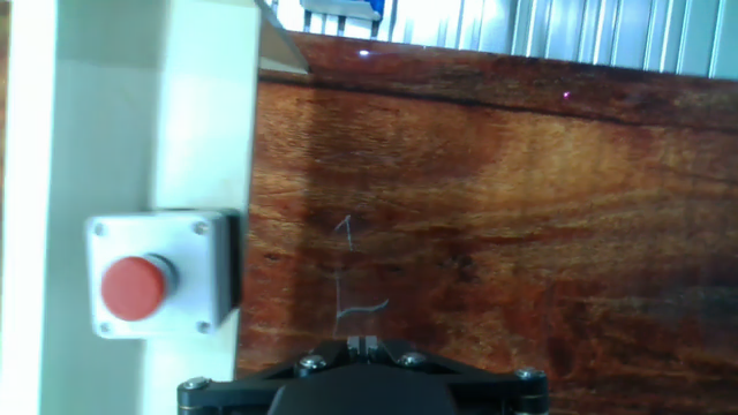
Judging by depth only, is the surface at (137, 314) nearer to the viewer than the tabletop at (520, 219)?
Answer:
Yes.
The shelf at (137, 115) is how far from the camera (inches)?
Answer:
It's 14 inches away.
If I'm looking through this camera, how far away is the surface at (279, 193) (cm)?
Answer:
Approximately 62 centimeters.
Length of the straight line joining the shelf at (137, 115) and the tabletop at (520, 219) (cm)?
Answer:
That's roughly 44 centimeters.
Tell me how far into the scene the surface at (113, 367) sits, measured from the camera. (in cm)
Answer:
I'd estimate 37 centimeters.
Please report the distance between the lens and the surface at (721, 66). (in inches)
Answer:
Roughly 24 inches from the viewpoint.
